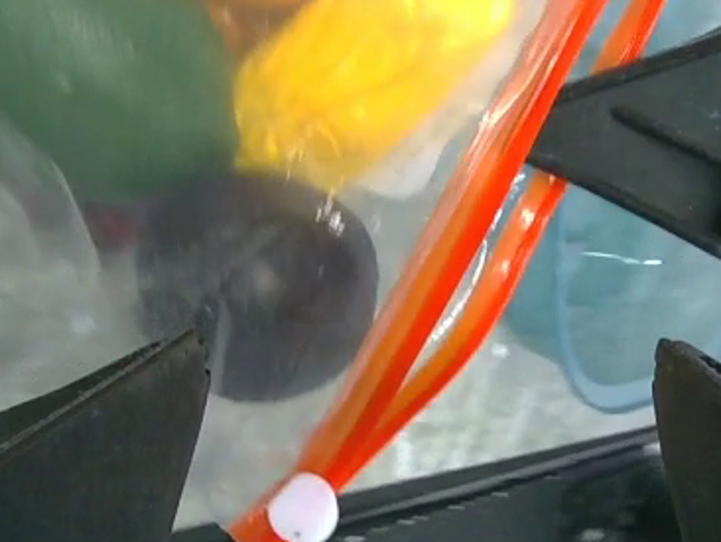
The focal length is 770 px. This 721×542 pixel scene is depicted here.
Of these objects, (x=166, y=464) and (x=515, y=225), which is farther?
(x=515, y=225)

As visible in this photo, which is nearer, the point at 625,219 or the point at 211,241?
the point at 211,241

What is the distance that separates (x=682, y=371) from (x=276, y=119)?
13.3 centimetres

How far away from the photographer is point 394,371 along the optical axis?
0.178m

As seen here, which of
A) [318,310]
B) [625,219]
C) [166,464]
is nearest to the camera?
[166,464]

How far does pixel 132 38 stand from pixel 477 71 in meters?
0.092

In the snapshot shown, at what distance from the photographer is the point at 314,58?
0.701 ft

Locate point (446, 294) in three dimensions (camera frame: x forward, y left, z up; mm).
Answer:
(172, -19, -5)

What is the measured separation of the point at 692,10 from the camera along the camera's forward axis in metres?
0.582

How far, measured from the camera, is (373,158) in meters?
0.219

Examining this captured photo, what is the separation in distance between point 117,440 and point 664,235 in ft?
1.839

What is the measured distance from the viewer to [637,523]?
604 millimetres

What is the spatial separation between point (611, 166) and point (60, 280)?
0.699 ft

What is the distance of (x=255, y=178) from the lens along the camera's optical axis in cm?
21.5

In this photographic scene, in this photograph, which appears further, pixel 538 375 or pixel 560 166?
pixel 538 375

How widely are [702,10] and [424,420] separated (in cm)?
40.7

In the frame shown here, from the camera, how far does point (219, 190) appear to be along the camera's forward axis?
0.703ft

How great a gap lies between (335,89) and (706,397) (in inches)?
5.40

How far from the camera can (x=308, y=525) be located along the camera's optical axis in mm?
178

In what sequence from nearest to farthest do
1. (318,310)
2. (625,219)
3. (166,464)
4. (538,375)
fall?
1. (166,464)
2. (318,310)
3. (538,375)
4. (625,219)

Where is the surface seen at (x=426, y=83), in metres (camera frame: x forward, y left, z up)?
(0.217, -0.019, 0.053)

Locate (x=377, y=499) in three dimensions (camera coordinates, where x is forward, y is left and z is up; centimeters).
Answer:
(43.5, -1.0, -12.8)

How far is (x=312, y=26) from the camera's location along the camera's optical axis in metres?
0.213
